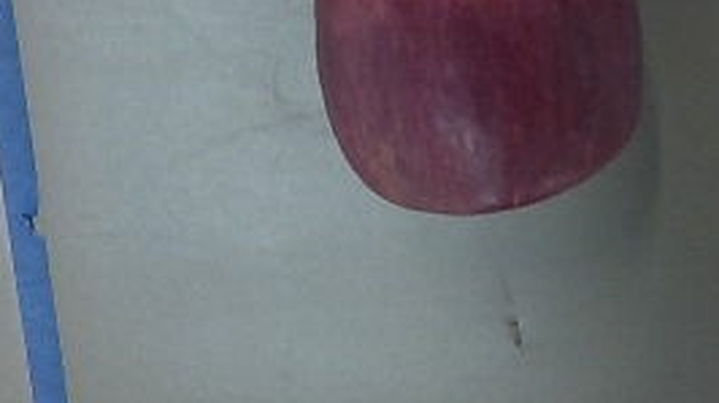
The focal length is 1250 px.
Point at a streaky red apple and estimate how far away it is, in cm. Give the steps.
Position in the image: (477, 1)
Endpoints: (317, 63), (636, 18)
Span in the image = √((636 - 317)² + (63 - 18)²) = 322 px
Real span ≈ 7.2 cm
Depth = focal length × real span / span in the image = 1250 × 7.2 / 322 = 28.0 cm
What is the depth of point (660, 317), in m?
0.371
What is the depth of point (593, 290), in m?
0.366
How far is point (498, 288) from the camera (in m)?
0.365
